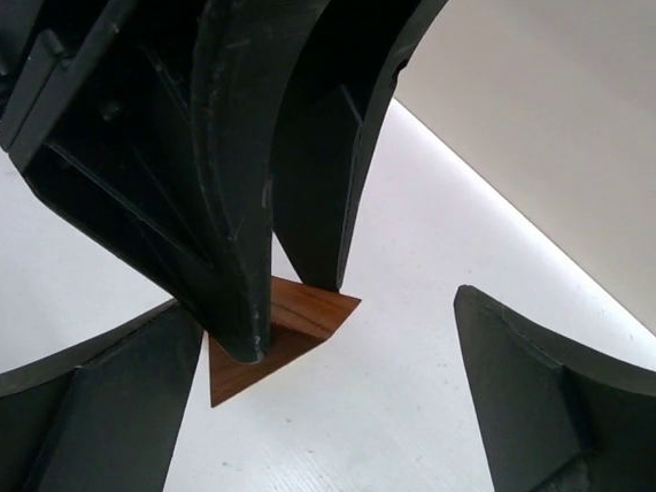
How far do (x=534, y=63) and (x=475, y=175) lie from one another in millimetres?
181

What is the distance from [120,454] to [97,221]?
5.7 cm

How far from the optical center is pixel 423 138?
69.7cm

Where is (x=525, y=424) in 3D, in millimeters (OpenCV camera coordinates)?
(41, 37, 93)

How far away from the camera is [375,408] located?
16.99 inches

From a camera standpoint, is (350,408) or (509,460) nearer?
(509,460)

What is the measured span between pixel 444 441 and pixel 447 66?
490 mm

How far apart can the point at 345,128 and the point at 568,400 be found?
8.3 cm

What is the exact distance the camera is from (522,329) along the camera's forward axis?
0.10m

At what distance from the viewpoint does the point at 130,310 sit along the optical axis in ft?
1.41

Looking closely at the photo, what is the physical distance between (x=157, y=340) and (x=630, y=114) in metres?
0.56

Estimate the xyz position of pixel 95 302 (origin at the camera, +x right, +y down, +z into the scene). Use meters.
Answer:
(-0.214, 0.052, 0.425)

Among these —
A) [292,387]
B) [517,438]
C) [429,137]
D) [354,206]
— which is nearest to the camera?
[517,438]

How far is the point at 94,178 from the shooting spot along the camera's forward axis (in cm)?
10.1

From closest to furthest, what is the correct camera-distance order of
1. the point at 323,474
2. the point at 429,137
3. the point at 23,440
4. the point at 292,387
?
the point at 23,440, the point at 323,474, the point at 292,387, the point at 429,137

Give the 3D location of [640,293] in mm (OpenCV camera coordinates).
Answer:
(402, 61, 564)

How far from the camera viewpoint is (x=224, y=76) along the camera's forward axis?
70 millimetres

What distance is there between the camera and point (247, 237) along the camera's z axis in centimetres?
10.2

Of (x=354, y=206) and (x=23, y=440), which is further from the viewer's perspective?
(x=354, y=206)

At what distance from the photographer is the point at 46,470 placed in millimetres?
74

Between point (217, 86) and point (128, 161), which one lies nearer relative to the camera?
point (217, 86)

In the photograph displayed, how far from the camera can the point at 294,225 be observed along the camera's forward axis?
15.1 centimetres

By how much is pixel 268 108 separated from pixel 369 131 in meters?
0.05
